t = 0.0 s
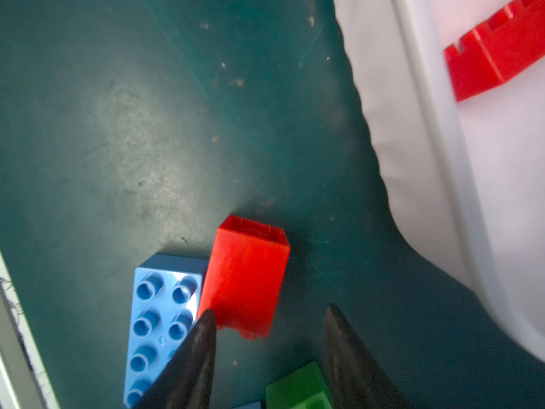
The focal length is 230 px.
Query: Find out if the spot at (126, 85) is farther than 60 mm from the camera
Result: Yes.
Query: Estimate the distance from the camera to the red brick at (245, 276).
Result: 97 mm.
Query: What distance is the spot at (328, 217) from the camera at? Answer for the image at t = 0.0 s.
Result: 128 mm.
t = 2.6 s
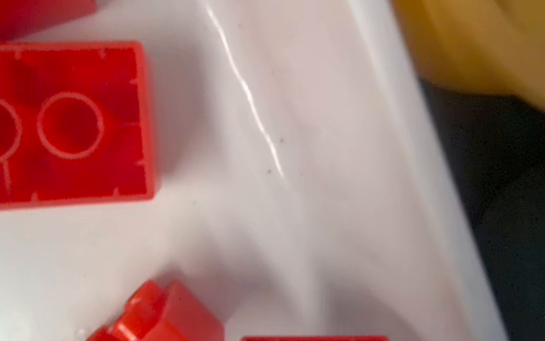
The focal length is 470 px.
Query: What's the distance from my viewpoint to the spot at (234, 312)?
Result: 134 mm.
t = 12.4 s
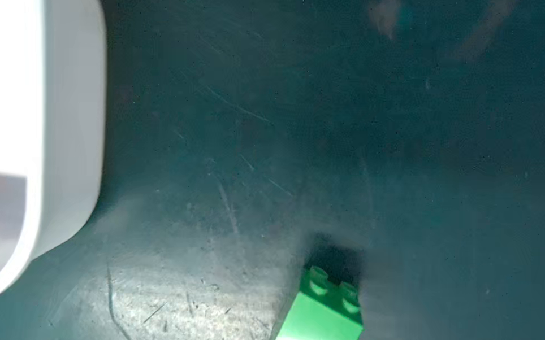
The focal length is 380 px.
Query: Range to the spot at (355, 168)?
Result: 187 mm.
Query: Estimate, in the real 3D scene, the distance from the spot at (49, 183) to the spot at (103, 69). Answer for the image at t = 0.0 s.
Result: 64 mm.
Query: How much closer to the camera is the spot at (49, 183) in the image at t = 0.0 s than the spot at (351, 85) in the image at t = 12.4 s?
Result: 64 mm.
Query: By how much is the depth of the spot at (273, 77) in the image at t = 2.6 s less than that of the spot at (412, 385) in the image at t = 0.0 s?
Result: 23 mm.
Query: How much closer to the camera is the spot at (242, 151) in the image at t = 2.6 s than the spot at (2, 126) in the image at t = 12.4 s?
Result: 77 mm.
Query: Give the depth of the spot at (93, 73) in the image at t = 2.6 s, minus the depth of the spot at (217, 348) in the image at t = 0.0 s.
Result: -29 mm.
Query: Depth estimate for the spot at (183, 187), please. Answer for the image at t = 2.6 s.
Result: 130 mm.
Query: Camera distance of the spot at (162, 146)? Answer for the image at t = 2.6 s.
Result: 129 mm.
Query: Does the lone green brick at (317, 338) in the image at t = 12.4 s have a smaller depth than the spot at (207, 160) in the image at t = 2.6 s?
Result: No.
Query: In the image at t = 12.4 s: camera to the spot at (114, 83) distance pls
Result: 197 mm.
